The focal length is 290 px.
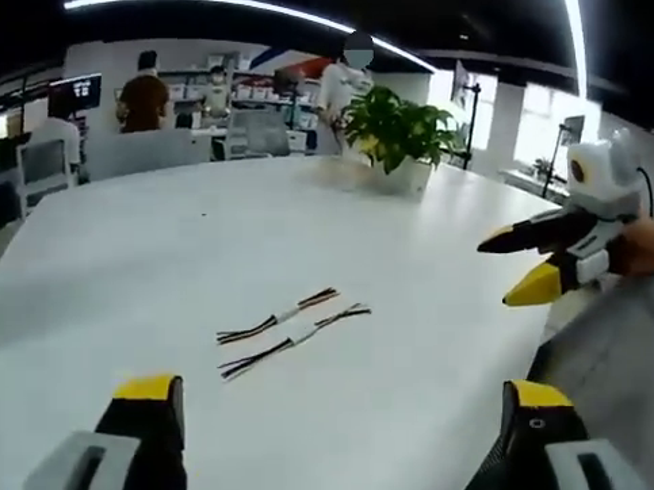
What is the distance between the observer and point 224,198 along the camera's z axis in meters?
0.674

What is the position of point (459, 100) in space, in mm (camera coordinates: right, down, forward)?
(1032, -1158, 1889)

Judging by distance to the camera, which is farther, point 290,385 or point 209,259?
point 209,259

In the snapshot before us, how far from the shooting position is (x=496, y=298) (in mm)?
371

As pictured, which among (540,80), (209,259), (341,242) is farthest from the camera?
(540,80)

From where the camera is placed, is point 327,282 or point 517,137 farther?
point 517,137

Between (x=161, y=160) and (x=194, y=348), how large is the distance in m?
0.985

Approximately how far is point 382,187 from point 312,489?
0.802 meters

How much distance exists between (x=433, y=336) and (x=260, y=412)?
0.660 ft

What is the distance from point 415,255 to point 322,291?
20.5cm

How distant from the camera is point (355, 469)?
15.5 cm

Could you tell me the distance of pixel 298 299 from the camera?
0.338 meters

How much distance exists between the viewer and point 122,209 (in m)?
0.556

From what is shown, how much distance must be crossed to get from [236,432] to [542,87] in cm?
589.0

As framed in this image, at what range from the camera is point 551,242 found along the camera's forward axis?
0.219 m

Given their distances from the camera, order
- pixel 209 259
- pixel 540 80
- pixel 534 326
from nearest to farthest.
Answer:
pixel 534 326
pixel 209 259
pixel 540 80

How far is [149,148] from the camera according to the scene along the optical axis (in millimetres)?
912

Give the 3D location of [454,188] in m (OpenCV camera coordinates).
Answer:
(0.541, -0.243, 1.123)

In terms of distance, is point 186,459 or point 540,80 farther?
point 540,80

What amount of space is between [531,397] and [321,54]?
6434mm

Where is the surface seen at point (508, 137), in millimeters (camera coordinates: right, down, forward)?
(3275, -2001, 4196)

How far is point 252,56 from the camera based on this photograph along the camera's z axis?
4.586 meters

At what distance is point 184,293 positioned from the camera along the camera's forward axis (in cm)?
32.2
